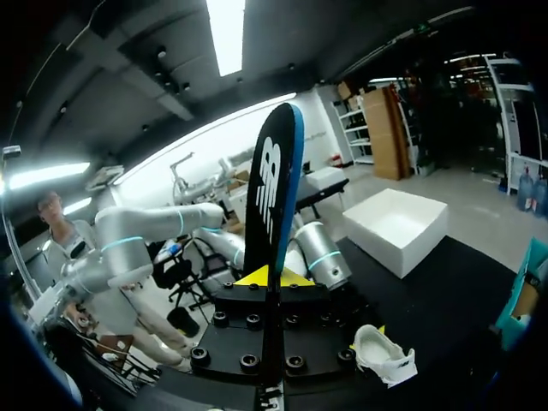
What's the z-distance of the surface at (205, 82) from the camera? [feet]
approximately 10.7 feet
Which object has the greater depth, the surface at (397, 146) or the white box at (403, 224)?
the surface at (397, 146)
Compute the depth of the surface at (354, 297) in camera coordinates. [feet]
approximately 1.1 feet
